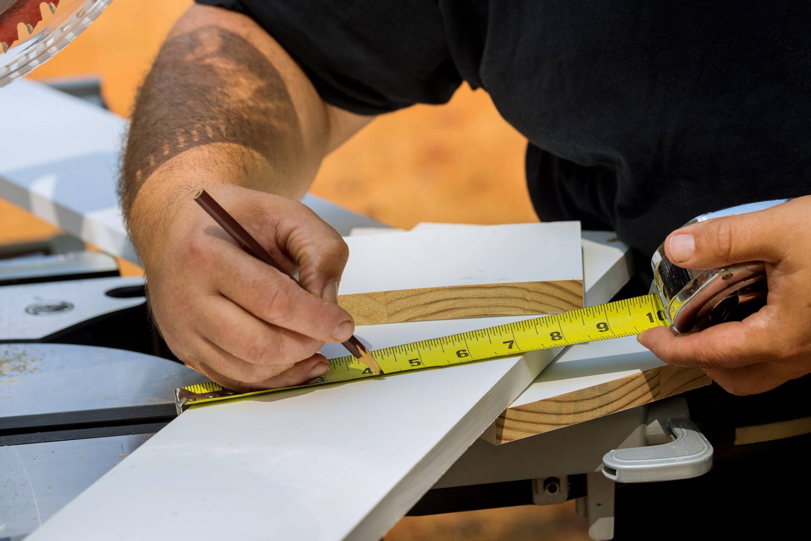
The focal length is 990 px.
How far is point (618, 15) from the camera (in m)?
0.607
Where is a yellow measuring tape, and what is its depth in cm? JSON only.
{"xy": [475, 346], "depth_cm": 51.8}
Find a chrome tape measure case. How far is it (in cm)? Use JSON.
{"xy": [712, 284], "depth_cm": 48.4}
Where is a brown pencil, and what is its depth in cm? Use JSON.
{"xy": [271, 261], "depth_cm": 49.5}
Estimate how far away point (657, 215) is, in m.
0.640
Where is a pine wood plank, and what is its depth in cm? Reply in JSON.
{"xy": [465, 302], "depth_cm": 56.9}
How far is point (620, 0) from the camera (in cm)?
60.7
